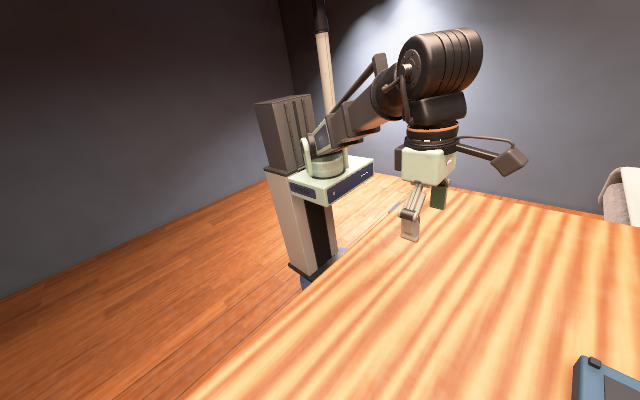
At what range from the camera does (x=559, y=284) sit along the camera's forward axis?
521mm

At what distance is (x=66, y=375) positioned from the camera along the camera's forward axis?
1301 mm

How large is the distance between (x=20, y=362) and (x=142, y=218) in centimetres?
139.1

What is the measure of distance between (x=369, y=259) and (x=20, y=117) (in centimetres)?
288.0

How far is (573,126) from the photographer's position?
1687 mm

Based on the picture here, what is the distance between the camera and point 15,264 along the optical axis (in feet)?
6.483

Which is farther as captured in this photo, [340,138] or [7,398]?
[7,398]

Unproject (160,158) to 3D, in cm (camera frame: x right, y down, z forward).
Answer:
(-176.2, -45.8, 252.9)

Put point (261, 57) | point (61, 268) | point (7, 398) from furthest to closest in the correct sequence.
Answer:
point (261, 57), point (61, 268), point (7, 398)

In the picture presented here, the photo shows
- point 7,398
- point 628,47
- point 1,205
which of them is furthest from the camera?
point 1,205

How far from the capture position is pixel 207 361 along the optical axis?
1.254m

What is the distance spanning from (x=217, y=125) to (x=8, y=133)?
5.346ft

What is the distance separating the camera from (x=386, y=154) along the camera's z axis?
289.0 centimetres

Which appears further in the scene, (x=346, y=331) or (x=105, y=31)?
(x=105, y=31)

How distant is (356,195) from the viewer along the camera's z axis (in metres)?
2.647

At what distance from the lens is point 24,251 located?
1994mm

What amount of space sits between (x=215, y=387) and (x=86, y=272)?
259.7cm

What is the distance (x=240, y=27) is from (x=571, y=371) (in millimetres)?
3652

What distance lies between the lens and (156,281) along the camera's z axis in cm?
187.3

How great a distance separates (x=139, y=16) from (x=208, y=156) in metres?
1.413

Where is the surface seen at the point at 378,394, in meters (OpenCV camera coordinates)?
(0.101, 0.336, 0.395)

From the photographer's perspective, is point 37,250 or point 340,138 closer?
point 340,138

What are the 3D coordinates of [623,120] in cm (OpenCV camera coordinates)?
(201.7, -52.8, 152.1)
